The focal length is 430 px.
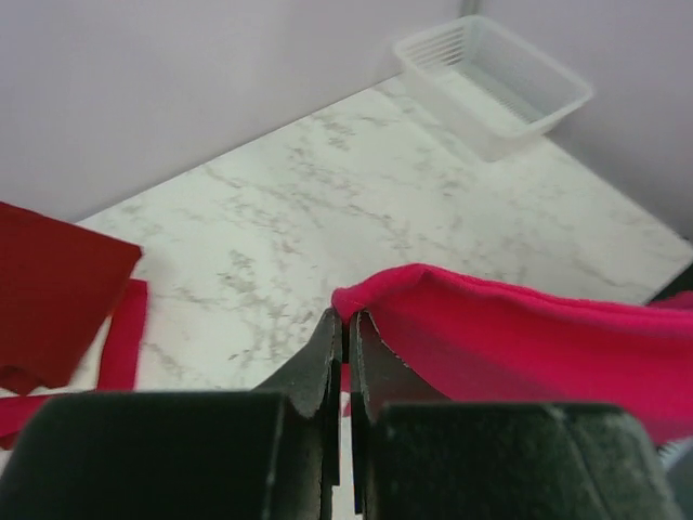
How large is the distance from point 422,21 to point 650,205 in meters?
0.60

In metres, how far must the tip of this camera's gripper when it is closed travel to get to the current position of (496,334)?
0.05

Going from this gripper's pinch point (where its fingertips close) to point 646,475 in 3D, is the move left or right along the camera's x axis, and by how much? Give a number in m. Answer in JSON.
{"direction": "right", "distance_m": 0.023}

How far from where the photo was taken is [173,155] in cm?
79.6

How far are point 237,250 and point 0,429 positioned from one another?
1.302 ft

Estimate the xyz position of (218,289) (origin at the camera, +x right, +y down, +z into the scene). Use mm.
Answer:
(-221, 46, 696)

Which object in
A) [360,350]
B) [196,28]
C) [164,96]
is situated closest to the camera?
[360,350]

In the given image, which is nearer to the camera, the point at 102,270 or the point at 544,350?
the point at 544,350

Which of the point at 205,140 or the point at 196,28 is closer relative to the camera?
the point at 196,28

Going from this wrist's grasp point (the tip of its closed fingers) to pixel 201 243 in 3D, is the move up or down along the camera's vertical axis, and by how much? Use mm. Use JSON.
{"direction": "up", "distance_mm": 51}

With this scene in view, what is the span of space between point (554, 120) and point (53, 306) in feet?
2.88

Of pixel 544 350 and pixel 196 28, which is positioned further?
pixel 196 28

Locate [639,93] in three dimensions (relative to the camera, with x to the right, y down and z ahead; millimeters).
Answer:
(514, -301, 751)

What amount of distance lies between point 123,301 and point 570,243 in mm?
743

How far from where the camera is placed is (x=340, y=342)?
10.8 centimetres

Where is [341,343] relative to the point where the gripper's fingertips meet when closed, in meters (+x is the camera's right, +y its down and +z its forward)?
(-0.001, 0.003, -0.040)

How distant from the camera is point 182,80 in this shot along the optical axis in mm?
699

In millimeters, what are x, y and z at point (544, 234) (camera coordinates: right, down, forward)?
(342, -48, 755)

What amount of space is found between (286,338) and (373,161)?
0.40 metres

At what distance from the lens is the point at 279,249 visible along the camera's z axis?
737 mm

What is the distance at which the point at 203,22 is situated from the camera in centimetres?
65.1

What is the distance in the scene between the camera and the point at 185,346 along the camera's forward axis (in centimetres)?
64.6

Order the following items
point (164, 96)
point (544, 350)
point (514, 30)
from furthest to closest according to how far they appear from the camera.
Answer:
point (514, 30), point (164, 96), point (544, 350)

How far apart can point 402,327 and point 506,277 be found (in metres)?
0.61

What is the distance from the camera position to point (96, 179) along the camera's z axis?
736 mm

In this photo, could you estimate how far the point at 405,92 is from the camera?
0.96 m

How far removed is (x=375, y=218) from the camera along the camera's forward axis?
771 millimetres
